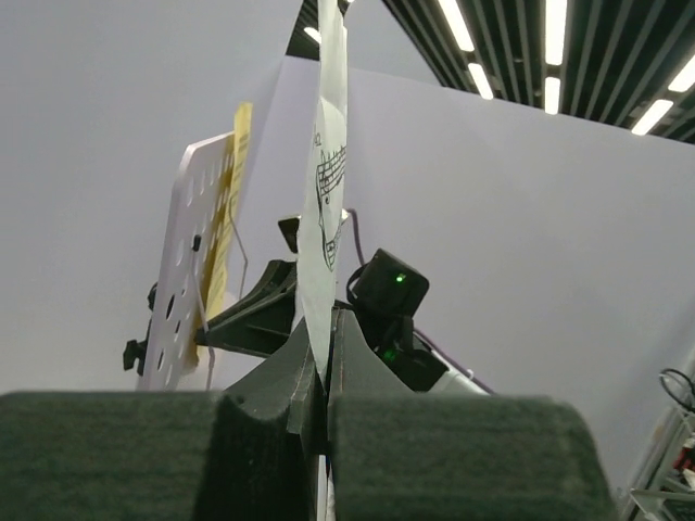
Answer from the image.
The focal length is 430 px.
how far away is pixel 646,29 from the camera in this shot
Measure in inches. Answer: Pixel 646,29 sits about 108.8 in away.
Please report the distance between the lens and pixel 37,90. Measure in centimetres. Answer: Estimated at 63.8 cm.
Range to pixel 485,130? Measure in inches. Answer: About 33.0 in from the camera.
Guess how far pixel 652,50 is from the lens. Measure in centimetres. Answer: 297.2 cm.
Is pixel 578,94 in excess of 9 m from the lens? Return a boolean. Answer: false
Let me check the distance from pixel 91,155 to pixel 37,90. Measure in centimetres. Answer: Roughly 12.9 cm in a straight line.
